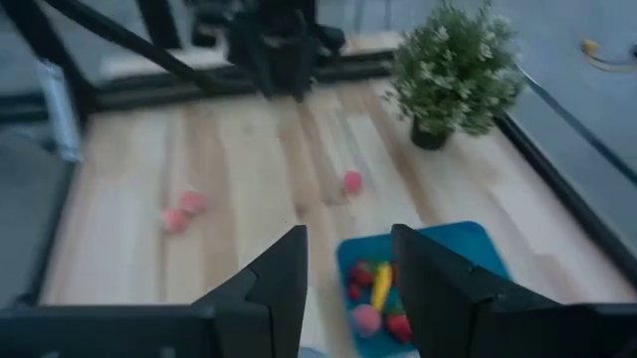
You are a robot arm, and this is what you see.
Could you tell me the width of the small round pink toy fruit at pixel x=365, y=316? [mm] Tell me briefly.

Just about 30 mm.

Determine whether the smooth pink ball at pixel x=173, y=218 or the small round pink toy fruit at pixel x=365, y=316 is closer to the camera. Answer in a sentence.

That would be the small round pink toy fruit.

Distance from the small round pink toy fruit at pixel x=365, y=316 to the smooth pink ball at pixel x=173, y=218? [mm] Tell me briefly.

Close to 296 mm.

